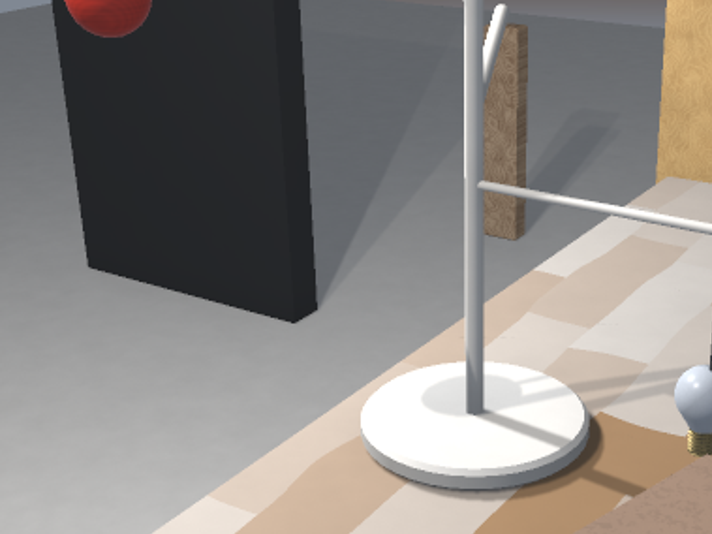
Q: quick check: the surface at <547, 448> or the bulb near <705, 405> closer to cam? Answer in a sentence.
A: That would be the bulb near <705, 405>.
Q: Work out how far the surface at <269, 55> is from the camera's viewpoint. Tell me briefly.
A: About 7.1 ft.
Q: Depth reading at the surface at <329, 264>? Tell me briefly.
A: About 8.7 ft from the camera.
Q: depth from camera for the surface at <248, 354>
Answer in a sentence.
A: The depth is 7.4 ft.
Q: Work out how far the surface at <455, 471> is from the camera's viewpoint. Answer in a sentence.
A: It's about 2.1 ft away.
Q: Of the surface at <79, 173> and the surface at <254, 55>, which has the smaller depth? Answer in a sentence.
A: It looks like the surface at <254, 55> is nearer.
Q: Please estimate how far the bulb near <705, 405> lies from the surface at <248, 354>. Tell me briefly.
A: Roughly 5.7 ft.
